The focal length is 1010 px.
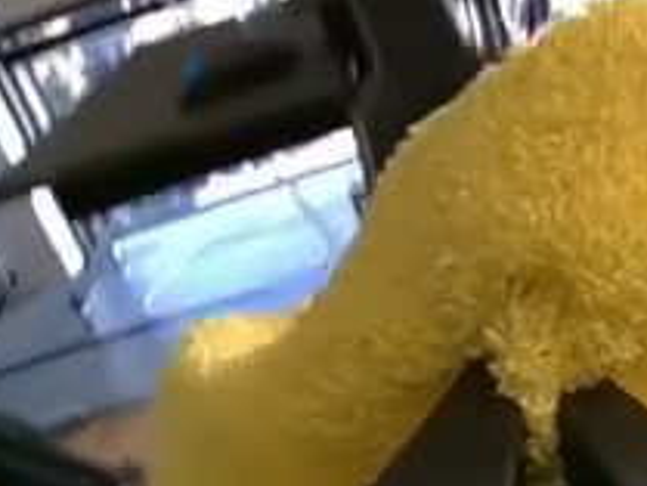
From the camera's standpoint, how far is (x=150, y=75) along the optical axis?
1.12 metres

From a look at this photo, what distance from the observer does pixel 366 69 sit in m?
0.39

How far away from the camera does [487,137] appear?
10.9 centimetres

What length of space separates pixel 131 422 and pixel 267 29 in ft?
1.92

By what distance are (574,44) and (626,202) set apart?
20 mm

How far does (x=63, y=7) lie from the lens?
8.866 feet

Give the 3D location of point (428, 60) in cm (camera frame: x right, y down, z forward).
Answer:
(4.1, -6.9, 37.4)

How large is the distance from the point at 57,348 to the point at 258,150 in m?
1.98

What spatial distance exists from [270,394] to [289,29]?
0.95 metres

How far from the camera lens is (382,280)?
11.1 centimetres

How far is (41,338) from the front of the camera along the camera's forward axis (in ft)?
9.36

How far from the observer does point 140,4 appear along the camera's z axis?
2.66 m

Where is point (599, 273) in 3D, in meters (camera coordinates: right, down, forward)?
(0.028, 0.003, 0.098)

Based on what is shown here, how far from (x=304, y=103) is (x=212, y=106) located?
4.19 inches

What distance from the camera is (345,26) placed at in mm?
407

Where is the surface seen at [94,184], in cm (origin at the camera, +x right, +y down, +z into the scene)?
(-20.3, -5.4, 94.3)

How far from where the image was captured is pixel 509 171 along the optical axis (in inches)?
4.13
